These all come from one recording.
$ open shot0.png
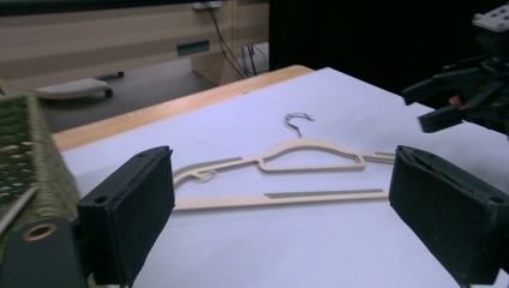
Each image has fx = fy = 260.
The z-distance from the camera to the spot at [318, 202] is 324 millimeters.
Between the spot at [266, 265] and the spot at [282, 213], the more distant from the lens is the spot at [282, 213].
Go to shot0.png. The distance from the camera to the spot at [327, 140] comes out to 420 millimeters.
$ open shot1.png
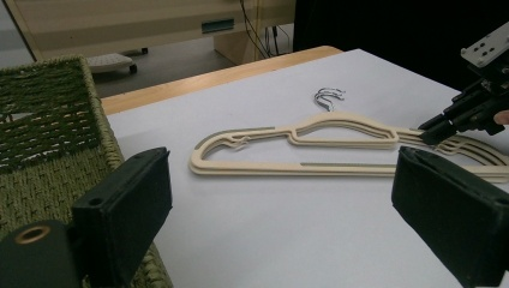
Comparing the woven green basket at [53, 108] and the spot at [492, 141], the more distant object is the spot at [492, 141].
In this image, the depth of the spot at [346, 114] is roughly 420 millimeters.
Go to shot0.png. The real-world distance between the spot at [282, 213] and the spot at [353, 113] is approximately 290 millimeters.
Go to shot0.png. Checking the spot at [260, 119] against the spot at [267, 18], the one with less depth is the spot at [260, 119].
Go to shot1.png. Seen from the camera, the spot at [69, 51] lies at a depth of 1204 millimeters.
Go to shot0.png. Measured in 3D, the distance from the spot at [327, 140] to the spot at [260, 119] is 126 millimeters.
